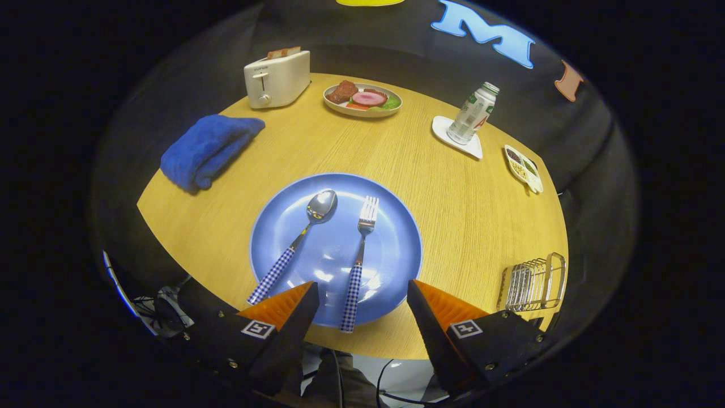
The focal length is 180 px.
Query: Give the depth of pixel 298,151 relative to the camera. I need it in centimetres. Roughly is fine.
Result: 29 cm
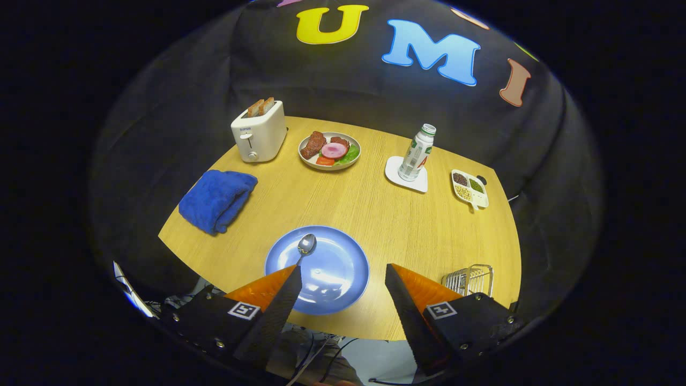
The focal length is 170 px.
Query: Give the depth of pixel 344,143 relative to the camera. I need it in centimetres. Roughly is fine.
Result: 51 cm
